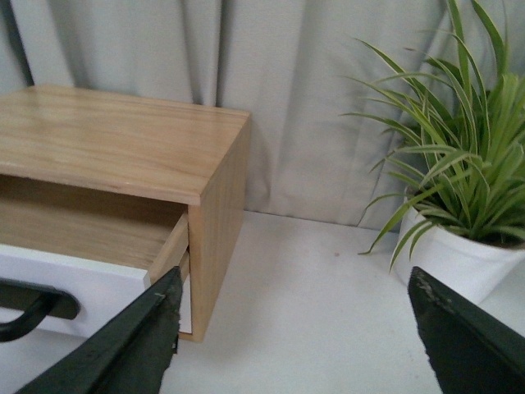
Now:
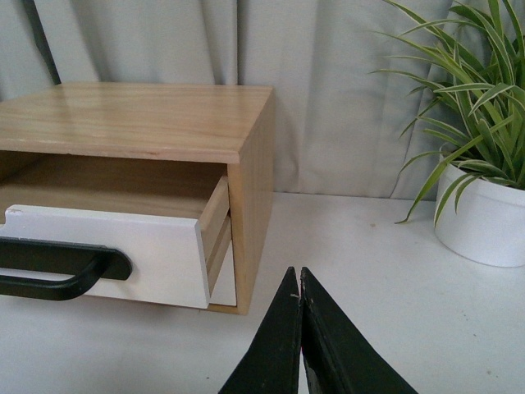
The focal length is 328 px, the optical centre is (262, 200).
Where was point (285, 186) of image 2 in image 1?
[257, 206]
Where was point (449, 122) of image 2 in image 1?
[416, 164]
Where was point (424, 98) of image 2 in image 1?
[395, 138]
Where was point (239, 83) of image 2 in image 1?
[216, 104]
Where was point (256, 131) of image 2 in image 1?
[224, 165]
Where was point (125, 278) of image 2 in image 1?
[73, 317]
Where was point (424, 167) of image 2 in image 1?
[389, 205]
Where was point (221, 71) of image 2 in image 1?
[200, 90]
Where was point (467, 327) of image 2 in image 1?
[411, 368]
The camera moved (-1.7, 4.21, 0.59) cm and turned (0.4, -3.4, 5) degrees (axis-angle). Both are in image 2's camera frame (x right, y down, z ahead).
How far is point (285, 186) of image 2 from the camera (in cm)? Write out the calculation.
Match in image 1: (257, 206)
Lens distortion: small
With the camera's turn undone = (257, 206) rotated by (-0.4, 3.4, -5) degrees = (277, 208)
Parallax in y = 208 − 186 = 22 px
Pixels from centre = 208 − 200 = 8 px
Depth = (focal length × move down − pixels from centre × move ahead) ÷ parallax = (328 × 4.21 − 8 × 0.59) ÷ 22 = (1380.88 − 4.72) ÷ 22 = 1376.16 ÷ 22 = 62.6 cm
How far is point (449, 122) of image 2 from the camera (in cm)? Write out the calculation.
Match in image 1: (416, 164)
Lens distortion: small
With the camera's turn undone = (416, 164) rotated by (-0.4, 3.4, -5) degrees = (436, 151)
Parallax in y = 151 − 122 = 29 px
Pixels from centre = 151 − 200 = -49 px
Depth = (focal length × move down − pixels from centre × move ahead) ÷ parallax = (328 × 4.21 − (-49) × 0.59) ÷ 29 = (1380.88 − (-28.91)) ÷ 29 = 1409.79 ÷ 29 = 48.6 cm
